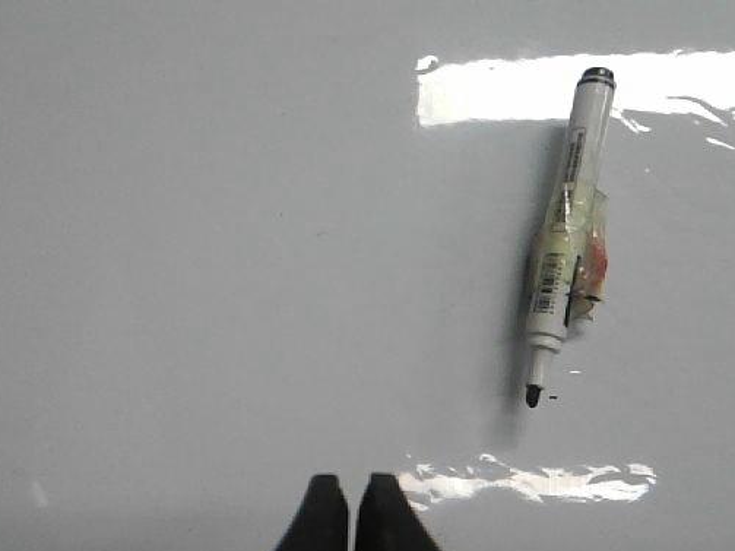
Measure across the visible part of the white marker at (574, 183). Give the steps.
Real size ≈ 11.3 cm
Edges: (559, 351), (585, 70)
Size in pixels = √((585 - 559)² + (351 - 70)²) = 282 px
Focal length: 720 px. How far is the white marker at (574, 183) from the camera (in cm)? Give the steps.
Depth = focal length × real size / size in pixels = 720 × 11.3 / 282 = 28.9 cm
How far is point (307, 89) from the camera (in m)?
0.312
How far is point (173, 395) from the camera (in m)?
0.273
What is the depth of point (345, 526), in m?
0.096
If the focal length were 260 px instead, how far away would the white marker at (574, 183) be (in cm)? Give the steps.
Depth = focal length × real size / size in pixels = 260 × 11.3 / 282 = 10.4 cm
